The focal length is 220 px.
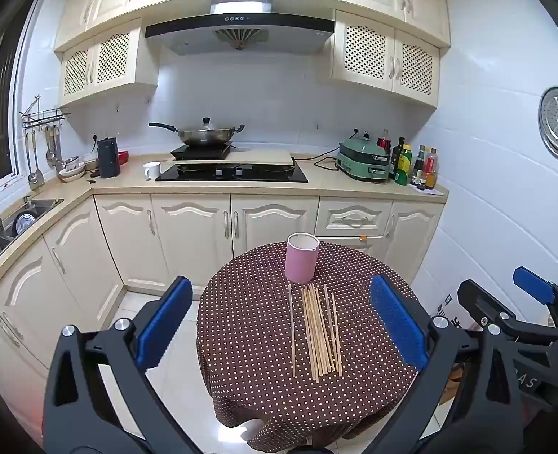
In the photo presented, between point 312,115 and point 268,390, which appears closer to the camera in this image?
point 268,390

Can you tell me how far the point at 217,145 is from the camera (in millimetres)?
1062

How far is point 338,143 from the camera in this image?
4.579ft

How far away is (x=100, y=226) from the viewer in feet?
3.135

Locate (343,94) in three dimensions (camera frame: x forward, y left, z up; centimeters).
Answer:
(122.8, -42.2, 86.2)

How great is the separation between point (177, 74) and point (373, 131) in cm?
138.8

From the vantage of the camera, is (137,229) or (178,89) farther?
(178,89)

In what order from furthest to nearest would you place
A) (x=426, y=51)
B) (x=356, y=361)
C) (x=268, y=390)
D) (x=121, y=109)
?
(x=121, y=109) > (x=426, y=51) > (x=356, y=361) > (x=268, y=390)

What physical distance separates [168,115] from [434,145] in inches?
68.68

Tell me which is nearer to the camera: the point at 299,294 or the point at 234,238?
the point at 299,294

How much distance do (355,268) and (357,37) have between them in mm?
1139

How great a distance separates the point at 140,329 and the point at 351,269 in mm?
617

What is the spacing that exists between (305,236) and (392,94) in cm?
113.4

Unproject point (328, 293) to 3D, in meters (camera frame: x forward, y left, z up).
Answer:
(0.534, -0.125, -0.169)

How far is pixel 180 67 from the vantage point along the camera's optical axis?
1057 millimetres

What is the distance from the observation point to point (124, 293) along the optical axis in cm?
118.6

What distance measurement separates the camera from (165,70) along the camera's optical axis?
3.442 ft

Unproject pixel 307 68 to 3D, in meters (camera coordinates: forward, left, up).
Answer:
(1.134, -0.179, 0.995)

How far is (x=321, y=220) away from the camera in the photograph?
41.03 inches

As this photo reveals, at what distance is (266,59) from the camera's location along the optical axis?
109.1 cm

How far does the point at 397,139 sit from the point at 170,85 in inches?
64.43

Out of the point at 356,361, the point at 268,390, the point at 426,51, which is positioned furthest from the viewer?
the point at 426,51

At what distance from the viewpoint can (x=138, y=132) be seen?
4.071 feet
